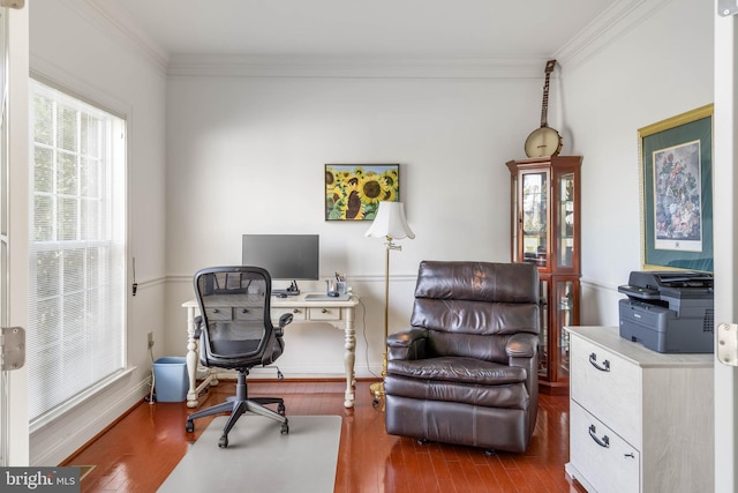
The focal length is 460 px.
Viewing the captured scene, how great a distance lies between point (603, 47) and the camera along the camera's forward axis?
332 centimetres

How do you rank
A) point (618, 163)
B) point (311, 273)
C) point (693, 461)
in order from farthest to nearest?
point (311, 273), point (618, 163), point (693, 461)

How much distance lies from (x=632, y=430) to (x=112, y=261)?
3233 millimetres

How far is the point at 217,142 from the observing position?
399 cm

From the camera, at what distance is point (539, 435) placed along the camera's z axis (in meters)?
2.90

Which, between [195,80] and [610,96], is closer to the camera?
[610,96]

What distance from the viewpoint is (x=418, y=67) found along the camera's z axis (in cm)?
398

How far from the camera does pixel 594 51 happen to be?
343cm

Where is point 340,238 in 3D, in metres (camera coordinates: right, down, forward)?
(-0.25, -0.07, 4.01)

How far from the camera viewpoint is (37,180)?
2457 millimetres

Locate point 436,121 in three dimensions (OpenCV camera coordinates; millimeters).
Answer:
(593, -1094, 4008)

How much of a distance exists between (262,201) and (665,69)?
304 centimetres

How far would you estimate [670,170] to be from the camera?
2.57 metres

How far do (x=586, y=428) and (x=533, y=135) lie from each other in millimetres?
2451

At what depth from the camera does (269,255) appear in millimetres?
3713

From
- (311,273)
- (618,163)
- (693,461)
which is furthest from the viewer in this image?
(311,273)

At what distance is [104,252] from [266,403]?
1.51 metres

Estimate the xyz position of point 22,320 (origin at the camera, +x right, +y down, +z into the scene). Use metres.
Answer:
(-0.85, 0.18, 1.12)

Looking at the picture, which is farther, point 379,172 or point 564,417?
point 379,172

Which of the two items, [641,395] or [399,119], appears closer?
[641,395]

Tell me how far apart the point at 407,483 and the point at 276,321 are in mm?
1633

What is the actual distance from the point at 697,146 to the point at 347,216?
2499mm

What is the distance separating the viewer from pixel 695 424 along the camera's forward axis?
1784 mm
